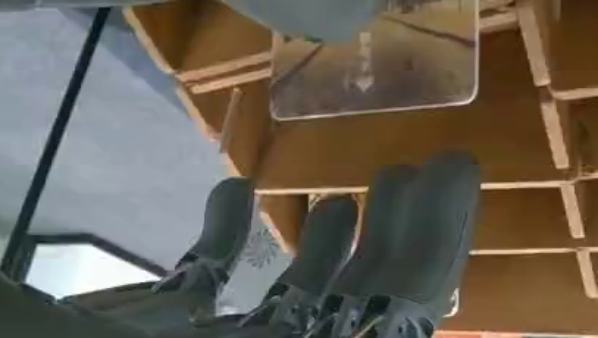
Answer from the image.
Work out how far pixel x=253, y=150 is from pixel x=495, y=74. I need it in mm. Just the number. 82
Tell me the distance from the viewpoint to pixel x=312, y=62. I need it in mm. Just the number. 166
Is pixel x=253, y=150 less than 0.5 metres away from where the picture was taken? yes
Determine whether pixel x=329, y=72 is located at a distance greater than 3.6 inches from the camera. yes
